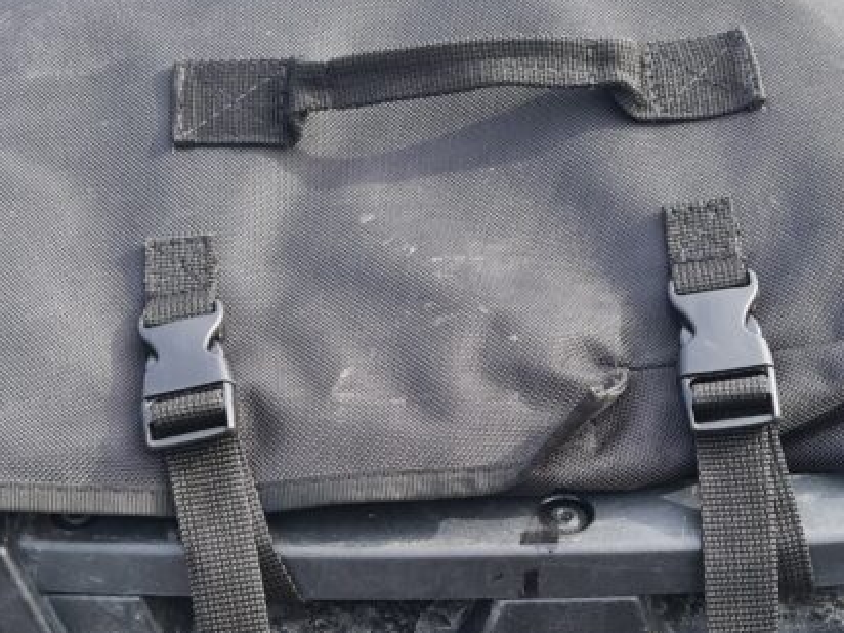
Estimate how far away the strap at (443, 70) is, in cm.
58.8
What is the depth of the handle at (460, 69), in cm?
58.8
